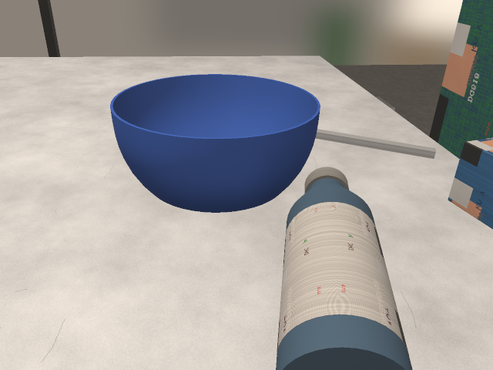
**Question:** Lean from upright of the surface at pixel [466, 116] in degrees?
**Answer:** 0 degrees

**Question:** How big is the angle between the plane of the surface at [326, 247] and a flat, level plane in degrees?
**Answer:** 15 degrees

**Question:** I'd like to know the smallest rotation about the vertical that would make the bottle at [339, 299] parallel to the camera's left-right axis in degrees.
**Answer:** 83 degrees

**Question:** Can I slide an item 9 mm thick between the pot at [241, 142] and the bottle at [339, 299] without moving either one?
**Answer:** Yes

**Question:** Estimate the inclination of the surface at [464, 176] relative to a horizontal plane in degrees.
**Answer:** 90 degrees

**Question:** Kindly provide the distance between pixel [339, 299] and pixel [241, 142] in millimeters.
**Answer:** 129 mm

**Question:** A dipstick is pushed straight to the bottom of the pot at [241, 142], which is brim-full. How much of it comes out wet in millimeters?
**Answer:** 63 mm

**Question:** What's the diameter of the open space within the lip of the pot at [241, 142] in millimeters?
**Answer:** 157 mm

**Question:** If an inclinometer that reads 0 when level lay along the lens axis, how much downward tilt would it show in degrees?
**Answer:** 29 degrees

